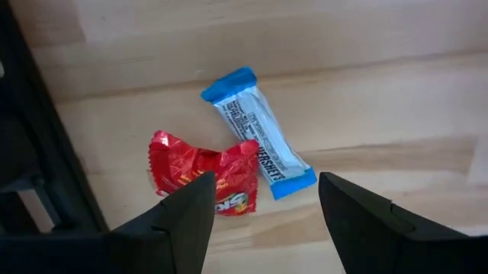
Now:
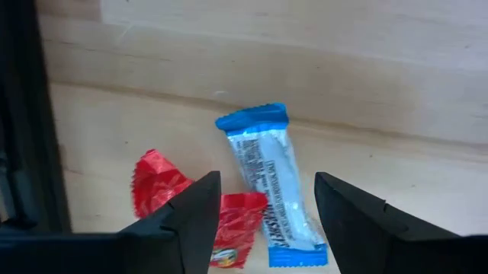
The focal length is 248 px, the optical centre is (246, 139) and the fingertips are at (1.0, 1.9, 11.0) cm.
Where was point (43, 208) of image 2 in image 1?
[83, 210]
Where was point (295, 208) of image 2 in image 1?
[281, 144]
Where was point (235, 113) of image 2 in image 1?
[214, 83]
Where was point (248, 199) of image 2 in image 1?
[243, 148]
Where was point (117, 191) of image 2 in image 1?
[136, 180]
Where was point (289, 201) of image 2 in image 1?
[274, 140]
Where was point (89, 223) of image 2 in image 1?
[119, 214]
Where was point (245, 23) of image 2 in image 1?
[202, 13]
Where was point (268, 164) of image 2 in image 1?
[250, 115]
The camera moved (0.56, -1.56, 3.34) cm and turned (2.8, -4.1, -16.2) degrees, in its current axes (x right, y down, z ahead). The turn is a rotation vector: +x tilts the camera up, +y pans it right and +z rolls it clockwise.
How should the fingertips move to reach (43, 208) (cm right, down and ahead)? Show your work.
Same point in image 1: (83, 210)
Lens distortion: small
With the camera's turn undone = (83, 210) rotated by (-2.8, 4.1, 16.2) degrees = (91, 175)
Parallax in x = 91 - 43 = 48 px
Pixels from centre = 91 - 246 = -155 px
Depth = (focal length * move right - pixels from centre * move ahead) / parallax = (248 * 0.56 - (-155) * 3.34) / 48 = (138.88 - (-517.7)) / 48 = 656.58 / 48 = 13.7 cm
Right of the camera: about -11.4 cm
Down from the camera: about 3.9 cm
From the fingertips = (right, down, depth) - fingertips = (-11.4, 3.9, 13.7) - (1.0, 1.9, 11.0) = (-12.4, 2.0, 2.7) cm
Would the fingertips close on that exact spot? no
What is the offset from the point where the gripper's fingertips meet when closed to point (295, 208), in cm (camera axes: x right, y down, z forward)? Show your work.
Same point in image 1: (281, 144)
Lens distortion: small
With the camera's turn undone = (281, 144) rotated by (-2.8, 4.1, 16.2) degrees = (295, 168)
Parallax in y = 168 - 208 = -40 px
Pixels from centre = 168 - 139 = 29 px
Depth = (focal length * move down - pixels from centre * move ahead) / parallax = (248 * (-1.56) - 29 * 3.34) / (-40) = (-386.88 - 96.86) / (-40) = -483.74 / (-40) = 12.1 cm
Right of the camera = (x - centre x) * depth / focal length = (295 - 246) * 12.1 / 248 = 2.4 cm
Down from the camera = (y - centre y) * depth / focal length = (208 - 139) * 12.1 / 248 = 3.4 cm
From the fingertips = (right, down, depth) - fingertips = (2.4, 3.4, 12.1) - (1.0, 1.9, 11.0) = (1.4, 1.5, 1.1) cm
Would the fingertips close on that exact spot? maybe
